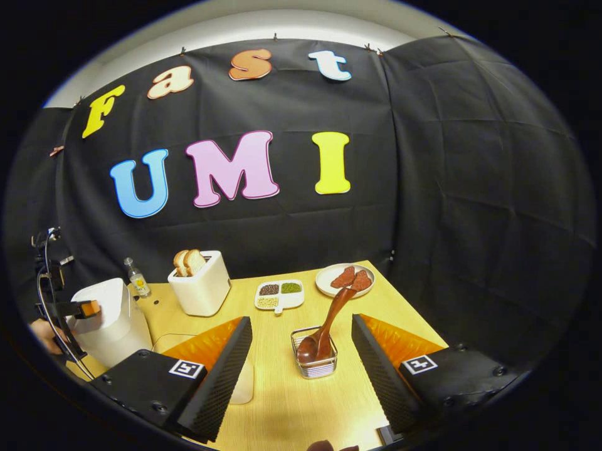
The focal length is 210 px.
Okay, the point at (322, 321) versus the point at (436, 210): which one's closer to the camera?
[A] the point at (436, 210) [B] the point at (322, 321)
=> [B] the point at (322, 321)
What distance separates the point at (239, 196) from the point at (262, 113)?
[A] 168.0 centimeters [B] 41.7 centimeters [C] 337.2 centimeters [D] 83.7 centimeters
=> [B] 41.7 centimeters
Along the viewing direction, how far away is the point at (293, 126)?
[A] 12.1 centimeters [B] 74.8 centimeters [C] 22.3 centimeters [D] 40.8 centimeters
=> [B] 74.8 centimeters
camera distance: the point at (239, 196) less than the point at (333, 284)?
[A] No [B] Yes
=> [A] No
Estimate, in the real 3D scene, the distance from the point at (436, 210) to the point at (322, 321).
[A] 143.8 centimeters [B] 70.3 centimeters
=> [B] 70.3 centimeters
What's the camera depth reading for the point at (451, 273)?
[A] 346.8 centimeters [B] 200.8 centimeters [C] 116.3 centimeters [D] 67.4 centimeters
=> [D] 67.4 centimeters
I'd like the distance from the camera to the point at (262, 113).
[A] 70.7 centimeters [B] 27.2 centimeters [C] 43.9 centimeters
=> [A] 70.7 centimeters
